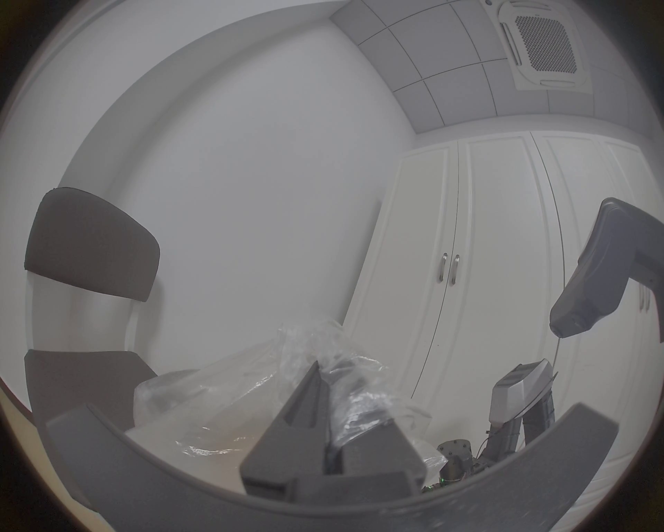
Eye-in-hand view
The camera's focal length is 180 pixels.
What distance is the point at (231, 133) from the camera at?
Roughly 566 millimeters.

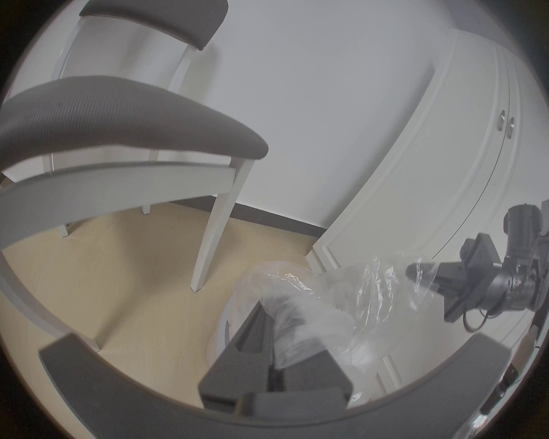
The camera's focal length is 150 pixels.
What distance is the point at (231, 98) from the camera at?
Roughly 421 millimeters.

